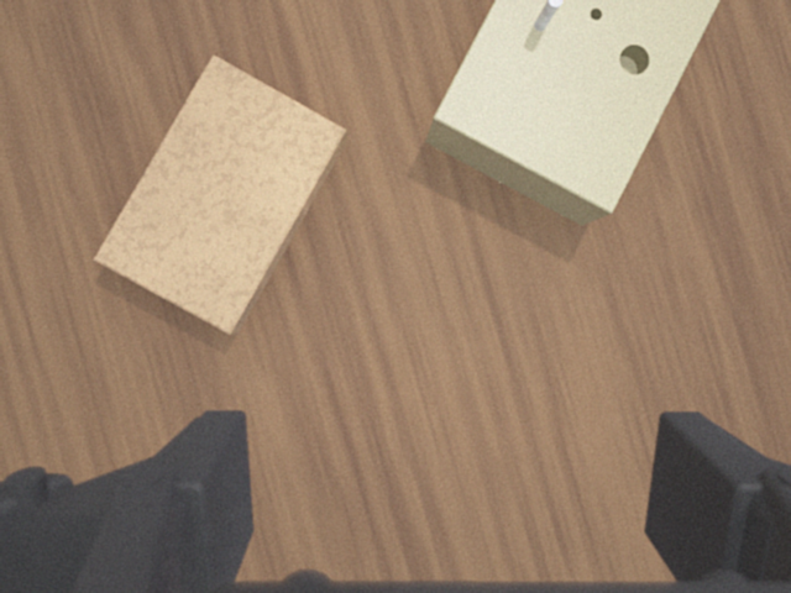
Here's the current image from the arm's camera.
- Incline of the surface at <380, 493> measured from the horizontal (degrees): 0
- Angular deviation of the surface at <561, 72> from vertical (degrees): 90
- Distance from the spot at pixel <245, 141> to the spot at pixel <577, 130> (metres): 0.111
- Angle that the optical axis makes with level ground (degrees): 87
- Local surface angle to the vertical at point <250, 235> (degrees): 90
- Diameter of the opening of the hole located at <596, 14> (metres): 0.004
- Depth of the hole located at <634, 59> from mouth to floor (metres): 0.008
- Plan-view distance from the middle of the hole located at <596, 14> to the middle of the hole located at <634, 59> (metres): 0.020
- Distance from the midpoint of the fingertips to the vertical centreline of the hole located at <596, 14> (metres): 0.139
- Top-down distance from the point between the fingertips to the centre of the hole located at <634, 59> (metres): 0.133
